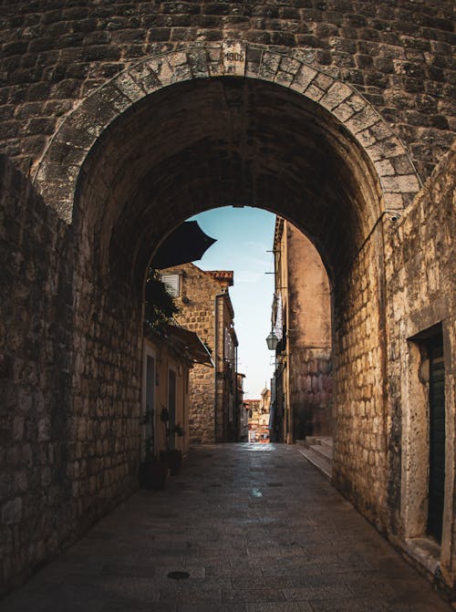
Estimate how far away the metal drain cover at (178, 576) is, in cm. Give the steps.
Edge pixels: (167, 576), (189, 575)
Physical span ~ 17.1 cm
Apparent span = sqrt((189 - 167)**2 + (576 - 575)**2) = 22 px
Focal length ~ 540 px
Depth = focal length * physical span / apparent span = 540 * 17.1 / 22 = 419.7 cm
